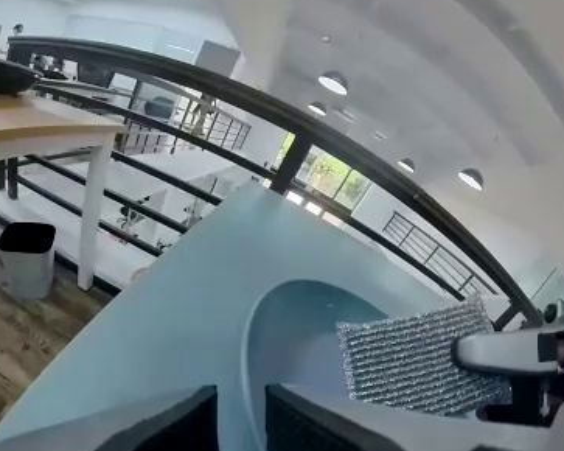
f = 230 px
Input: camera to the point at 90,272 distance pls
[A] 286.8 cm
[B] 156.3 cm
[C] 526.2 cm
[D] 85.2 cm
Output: D
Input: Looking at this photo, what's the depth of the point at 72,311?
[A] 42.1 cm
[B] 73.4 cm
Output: B
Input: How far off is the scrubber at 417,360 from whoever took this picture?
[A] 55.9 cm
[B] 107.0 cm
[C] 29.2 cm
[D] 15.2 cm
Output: D
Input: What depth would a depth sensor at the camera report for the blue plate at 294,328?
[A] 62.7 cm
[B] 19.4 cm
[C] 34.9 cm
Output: B
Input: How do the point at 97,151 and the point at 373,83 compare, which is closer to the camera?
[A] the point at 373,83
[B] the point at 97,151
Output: B
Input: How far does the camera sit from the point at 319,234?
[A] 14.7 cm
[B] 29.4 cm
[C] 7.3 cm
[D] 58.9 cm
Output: D
